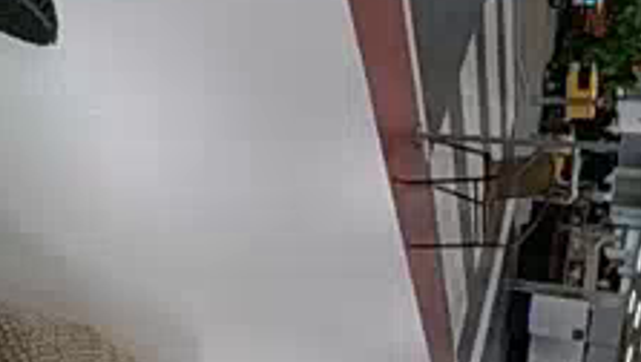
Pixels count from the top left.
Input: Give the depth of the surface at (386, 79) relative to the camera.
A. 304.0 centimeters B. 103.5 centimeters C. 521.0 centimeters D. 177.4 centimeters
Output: A
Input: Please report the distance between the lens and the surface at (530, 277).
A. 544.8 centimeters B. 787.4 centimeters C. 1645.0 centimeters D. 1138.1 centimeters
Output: B
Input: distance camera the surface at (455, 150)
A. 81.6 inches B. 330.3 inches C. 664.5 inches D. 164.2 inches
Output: D
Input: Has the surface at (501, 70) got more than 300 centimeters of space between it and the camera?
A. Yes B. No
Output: A
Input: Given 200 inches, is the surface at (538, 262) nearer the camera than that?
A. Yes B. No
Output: B
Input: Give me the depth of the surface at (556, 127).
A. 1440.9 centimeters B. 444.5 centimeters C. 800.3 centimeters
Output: C
